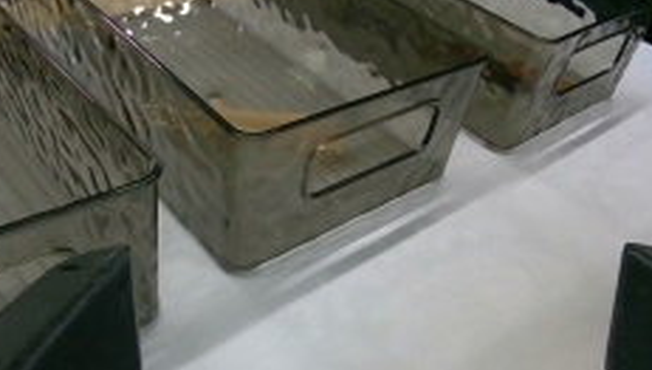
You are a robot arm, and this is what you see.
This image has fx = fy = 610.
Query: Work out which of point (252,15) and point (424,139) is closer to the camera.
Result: Point (424,139), it seems.
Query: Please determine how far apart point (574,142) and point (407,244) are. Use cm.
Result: The distance is about 17.1 cm.
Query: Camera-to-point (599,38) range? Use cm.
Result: Maybe 37.9 cm.
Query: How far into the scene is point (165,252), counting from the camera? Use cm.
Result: 27.8 cm from the camera.
